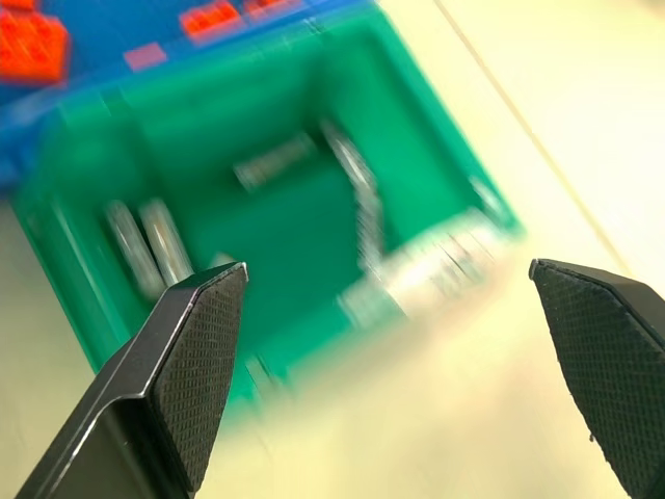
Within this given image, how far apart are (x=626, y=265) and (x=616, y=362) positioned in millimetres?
246

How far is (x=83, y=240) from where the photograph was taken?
168mm

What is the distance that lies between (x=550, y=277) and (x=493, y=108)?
223mm

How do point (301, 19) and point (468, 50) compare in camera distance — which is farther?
point (468, 50)

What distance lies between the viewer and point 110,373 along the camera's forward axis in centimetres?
5.9

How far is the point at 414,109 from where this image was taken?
0.192 m

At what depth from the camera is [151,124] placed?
167mm

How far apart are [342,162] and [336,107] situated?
0.030 metres

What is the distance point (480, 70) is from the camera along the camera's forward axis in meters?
0.289

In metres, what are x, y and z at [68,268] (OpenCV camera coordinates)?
(-0.106, 0.008, 0.166)

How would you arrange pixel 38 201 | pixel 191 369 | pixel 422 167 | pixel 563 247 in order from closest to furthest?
1. pixel 191 369
2. pixel 38 201
3. pixel 422 167
4. pixel 563 247

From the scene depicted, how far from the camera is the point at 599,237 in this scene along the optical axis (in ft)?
0.883

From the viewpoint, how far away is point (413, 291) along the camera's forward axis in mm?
178

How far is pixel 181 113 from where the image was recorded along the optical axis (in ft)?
0.564

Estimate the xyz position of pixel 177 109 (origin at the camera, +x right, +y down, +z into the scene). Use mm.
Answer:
(-62, -58, 168)

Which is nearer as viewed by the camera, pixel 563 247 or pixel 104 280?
pixel 104 280

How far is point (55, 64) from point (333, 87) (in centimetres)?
14.4

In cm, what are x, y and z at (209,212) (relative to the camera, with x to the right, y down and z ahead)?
(-6.2, -1.9, 21.5)

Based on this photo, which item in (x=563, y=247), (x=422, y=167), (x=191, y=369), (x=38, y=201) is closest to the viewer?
(x=191, y=369)

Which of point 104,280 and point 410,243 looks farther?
point 410,243

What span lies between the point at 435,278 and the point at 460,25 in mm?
218

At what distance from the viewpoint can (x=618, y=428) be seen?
0.229 feet

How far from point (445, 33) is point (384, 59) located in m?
0.132
